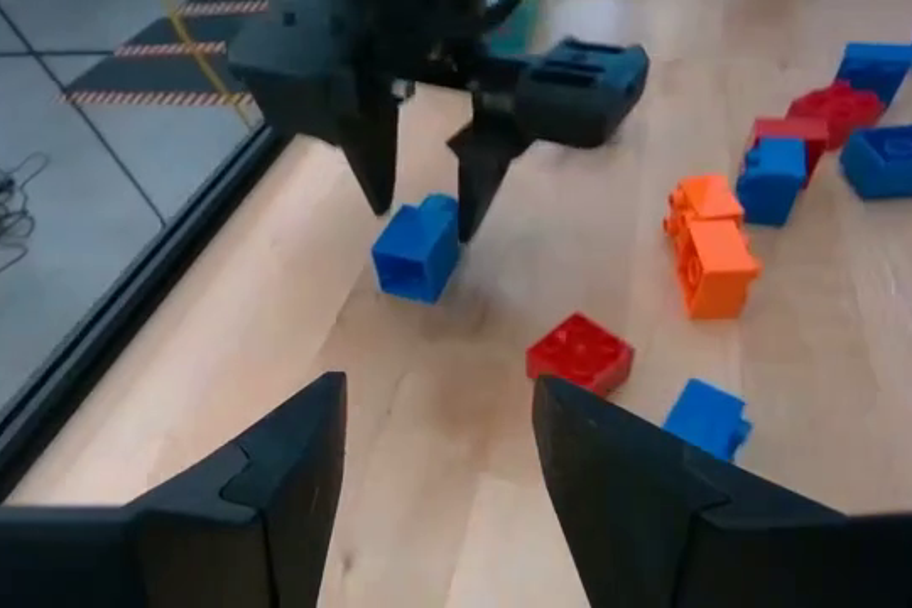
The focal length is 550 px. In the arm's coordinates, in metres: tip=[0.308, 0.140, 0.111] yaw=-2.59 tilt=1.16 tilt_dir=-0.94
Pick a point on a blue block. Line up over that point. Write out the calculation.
Blue block: at (887, 151)
Going straight down, the gripper lands at: (485, 600)
Gap right in the image ≈ 0.225 m
Gap up in the image ≈ 0.186 m
Image right, in the arm's axes = (cos(yaw), sin(yaw)) = (cos(-2.59), sin(-2.59)) = (-0.852, -0.524)
Image up, in the arm's axes = (-sin(yaw), cos(yaw)) = (0.524, -0.852)
Move = gap right × image right + gap up × image up = 0.225 × (-0.852, -0.524) + 0.186 × (0.524, -0.852) = (-0.094, -0.276) m
Goal = tip + move = (0.308, 0.140) + (-0.094, -0.276) = (0.214, -0.136) m
Distance to move = √((-0.094)² + (-0.276)²) = 0.292 m
Already lined up (within 0.02 m)? 0.292 ≥ 0.02, so no
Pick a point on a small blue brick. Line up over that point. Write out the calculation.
Small blue brick: at (770, 179)
Going straight down, the gripper lands at: (485, 600)
Gap right in the image ≈ 0.160 m
Gap up in the image ≈ 0.168 m
Image right, in the arm's axes = (cos(yaw), sin(yaw)) = (cos(-2.59), sin(-2.59)) = (-0.852, -0.524)
Image up, in the arm's axes = (-sin(yaw), cos(yaw)) = (0.524, -0.852)
Move = gap right × image right + gap up × image up = 0.160 × (-0.852, -0.524) + 0.168 × (0.524, -0.852) = (-0.048, -0.227) m
Goal = tip + move = (0.308, 0.140) + (-0.048, -0.227) = (0.260, -0.087) m
Distance to move = √((-0.048)² + (-0.227)²) = 0.232 m
Already lined up (within 0.02 m)? 0.232 ≥ 0.02, so no
